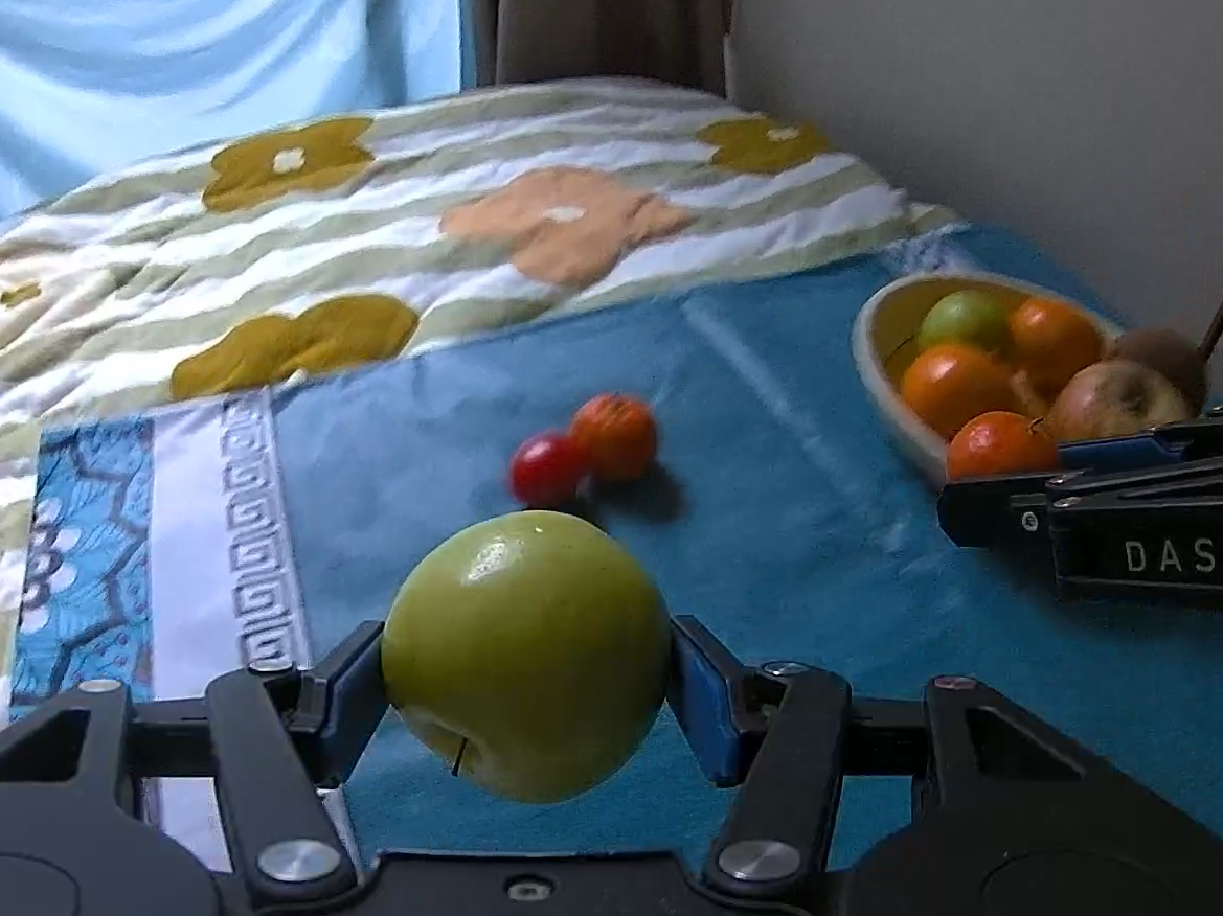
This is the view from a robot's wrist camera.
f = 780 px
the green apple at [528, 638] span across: 5 cm.
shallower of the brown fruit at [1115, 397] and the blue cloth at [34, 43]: The brown fruit.
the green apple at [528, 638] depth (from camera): 12 cm.
